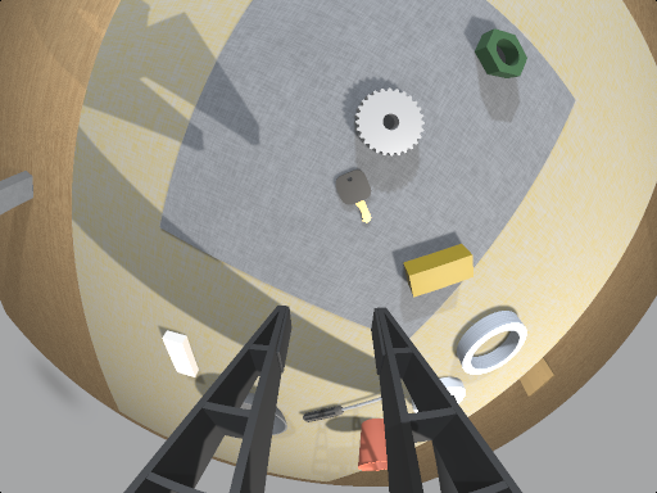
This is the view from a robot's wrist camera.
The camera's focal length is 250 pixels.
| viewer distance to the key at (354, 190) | 20.0 cm |
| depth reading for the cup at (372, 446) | 32.6 cm |
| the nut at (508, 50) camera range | 13.1 cm |
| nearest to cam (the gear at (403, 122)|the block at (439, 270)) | the gear |
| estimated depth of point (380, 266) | 23.5 cm |
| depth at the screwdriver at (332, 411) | 34.5 cm |
